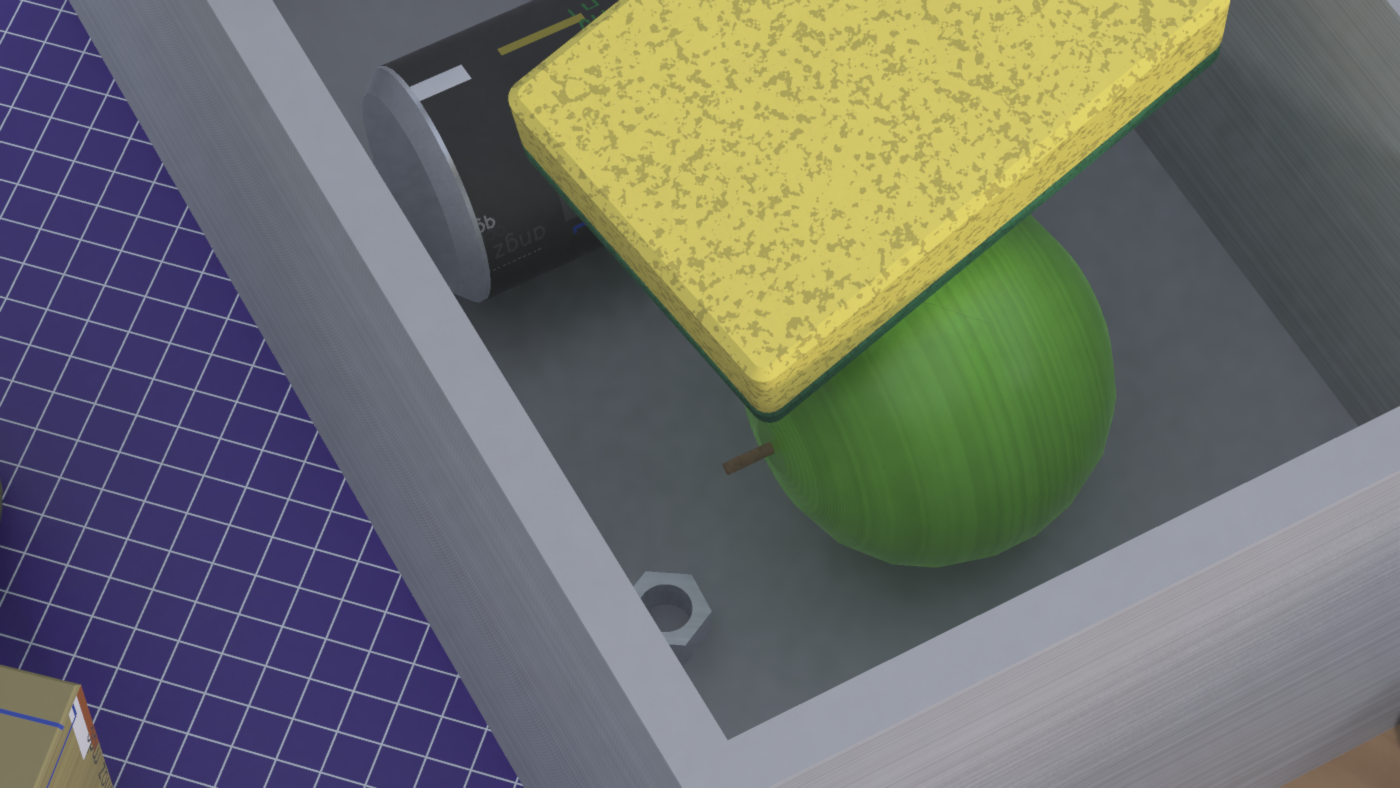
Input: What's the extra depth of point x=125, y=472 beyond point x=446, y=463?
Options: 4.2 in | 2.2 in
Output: 4.2 in
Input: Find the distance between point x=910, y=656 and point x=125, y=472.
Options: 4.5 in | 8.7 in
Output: 8.7 in
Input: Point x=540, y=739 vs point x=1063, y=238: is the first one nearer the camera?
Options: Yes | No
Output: Yes
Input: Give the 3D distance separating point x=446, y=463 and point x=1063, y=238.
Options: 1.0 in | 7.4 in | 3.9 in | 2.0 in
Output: 7.4 in
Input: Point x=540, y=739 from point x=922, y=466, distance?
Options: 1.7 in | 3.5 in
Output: 3.5 in
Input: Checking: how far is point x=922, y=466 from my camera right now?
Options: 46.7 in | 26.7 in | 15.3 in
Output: 26.7 in
